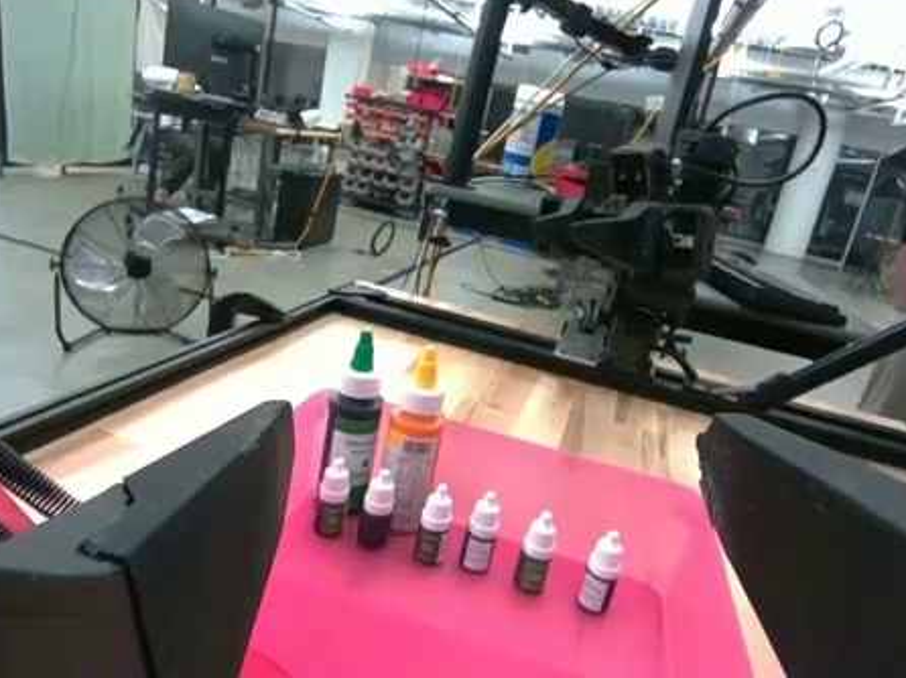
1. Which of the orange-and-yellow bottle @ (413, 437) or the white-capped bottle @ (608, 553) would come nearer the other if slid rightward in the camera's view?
the orange-and-yellow bottle
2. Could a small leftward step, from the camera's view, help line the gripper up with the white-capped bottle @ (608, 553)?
no
